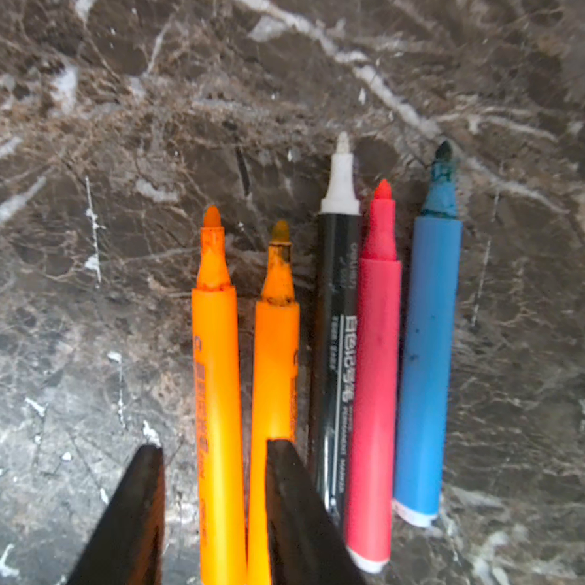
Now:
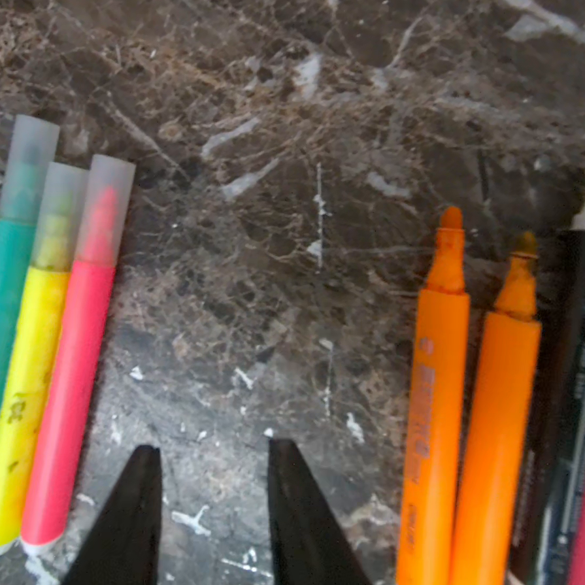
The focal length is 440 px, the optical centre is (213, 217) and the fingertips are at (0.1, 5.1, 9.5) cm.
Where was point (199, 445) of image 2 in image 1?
out of view
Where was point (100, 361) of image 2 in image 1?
out of view
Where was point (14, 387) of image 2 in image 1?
out of view
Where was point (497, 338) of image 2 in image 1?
[263, 324]
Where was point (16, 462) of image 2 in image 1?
out of view
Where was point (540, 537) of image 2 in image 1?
[317, 503]
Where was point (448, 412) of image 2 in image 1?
[225, 403]
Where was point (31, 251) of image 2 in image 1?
out of view
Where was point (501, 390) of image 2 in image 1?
[270, 373]
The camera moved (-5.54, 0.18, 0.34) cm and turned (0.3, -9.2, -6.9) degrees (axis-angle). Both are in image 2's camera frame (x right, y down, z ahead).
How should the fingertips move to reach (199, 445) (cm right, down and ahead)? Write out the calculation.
Match in image 1: out of view, so can't triangulate
Depth ≈ 16.0 cm
Right of the camera ≈ -0.5 cm
Down from the camera ≈ 7.7 cm
From the fingertips = (right, down, depth) - fingertips = (-0.5, 7.7, 16.0) - (0.1, 5.1, 9.5) = (-0.6, 2.6, 6.5) cm
Would the fingertips close on that exact spot? no
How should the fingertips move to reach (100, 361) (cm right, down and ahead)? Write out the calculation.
Match in image 1: out of view, so can't triangulate
Depth ≈ 16.4 cm
Right of the camera ≈ -4.2 cm
Down from the camera ≈ 5.0 cm
From the fingertips = (right, down, depth) - fingertips = (-4.2, 5.0, 16.4) - (0.1, 5.1, 9.5) = (-4.3, -0.1, 6.9) cm
Would the fingertips close on that exact spot? no
